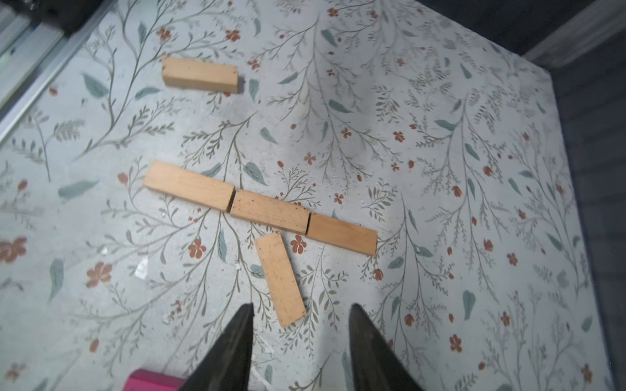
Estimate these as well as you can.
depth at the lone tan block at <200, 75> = 240 mm
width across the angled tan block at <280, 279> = 25 mm
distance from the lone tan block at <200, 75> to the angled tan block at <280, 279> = 218 mm
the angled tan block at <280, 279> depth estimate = 201 mm
